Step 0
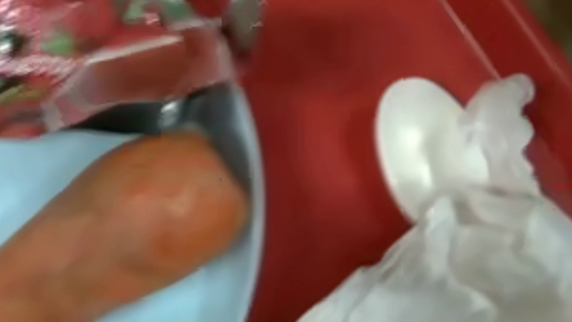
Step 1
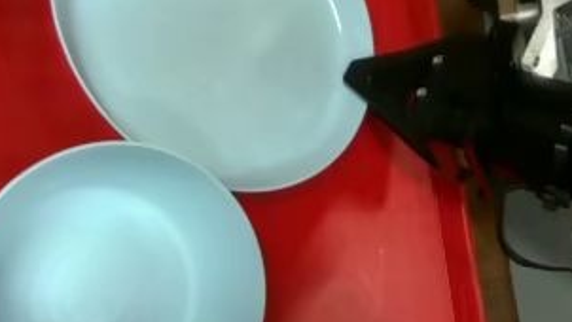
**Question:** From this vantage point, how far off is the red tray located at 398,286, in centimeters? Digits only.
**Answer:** 37.4

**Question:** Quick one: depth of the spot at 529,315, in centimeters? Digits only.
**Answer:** 42.8

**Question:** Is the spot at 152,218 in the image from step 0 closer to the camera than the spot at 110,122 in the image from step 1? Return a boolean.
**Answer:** true

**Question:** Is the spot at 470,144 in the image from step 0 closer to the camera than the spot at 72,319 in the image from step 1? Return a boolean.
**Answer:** true

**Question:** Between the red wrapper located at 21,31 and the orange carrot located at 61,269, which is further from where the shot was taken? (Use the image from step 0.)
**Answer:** red wrapper

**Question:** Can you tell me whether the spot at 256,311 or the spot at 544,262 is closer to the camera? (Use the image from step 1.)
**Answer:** spot at 256,311

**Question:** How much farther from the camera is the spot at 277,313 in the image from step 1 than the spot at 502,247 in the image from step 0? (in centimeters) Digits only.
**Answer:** 17.9

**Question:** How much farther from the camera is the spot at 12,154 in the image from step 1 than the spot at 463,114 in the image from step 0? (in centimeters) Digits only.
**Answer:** 9.7

